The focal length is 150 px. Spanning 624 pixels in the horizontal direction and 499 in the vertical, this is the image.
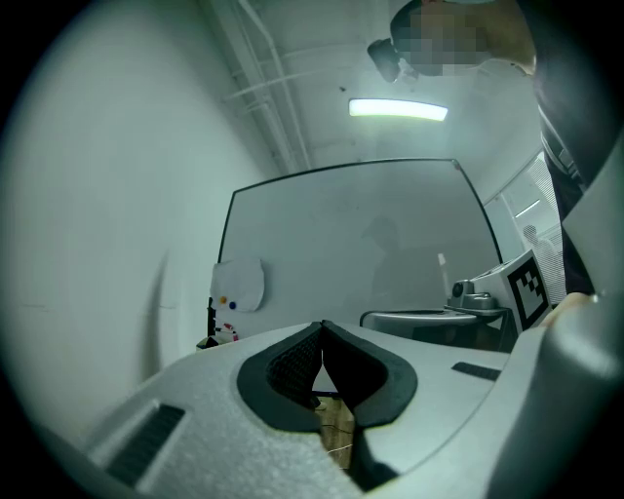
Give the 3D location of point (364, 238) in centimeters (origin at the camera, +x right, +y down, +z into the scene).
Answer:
(17.4, -3.7, 49.7)

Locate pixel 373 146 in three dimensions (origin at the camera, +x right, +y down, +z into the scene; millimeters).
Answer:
(1085, -1861, 2266)

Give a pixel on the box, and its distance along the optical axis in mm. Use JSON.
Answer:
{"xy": [217, 336], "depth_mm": 499}

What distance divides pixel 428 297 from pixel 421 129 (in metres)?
2.966

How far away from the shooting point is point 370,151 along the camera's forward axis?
2.366 meters

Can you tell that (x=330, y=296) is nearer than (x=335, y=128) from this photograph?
Yes

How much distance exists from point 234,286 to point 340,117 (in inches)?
103.97

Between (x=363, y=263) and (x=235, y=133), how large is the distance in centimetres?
198.5

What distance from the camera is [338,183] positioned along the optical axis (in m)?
0.602

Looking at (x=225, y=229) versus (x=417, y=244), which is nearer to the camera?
(x=417, y=244)

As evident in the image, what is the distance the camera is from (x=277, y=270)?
0.534 metres

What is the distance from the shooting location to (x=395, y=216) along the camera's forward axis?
0.497 metres

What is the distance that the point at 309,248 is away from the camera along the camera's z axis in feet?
1.750

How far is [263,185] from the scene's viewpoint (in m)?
0.714

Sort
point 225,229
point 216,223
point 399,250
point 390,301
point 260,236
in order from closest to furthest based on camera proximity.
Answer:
point 390,301 → point 399,250 → point 260,236 → point 225,229 → point 216,223

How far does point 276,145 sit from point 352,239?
2.619 metres

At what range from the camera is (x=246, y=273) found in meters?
0.539

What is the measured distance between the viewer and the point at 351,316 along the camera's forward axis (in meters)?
0.420
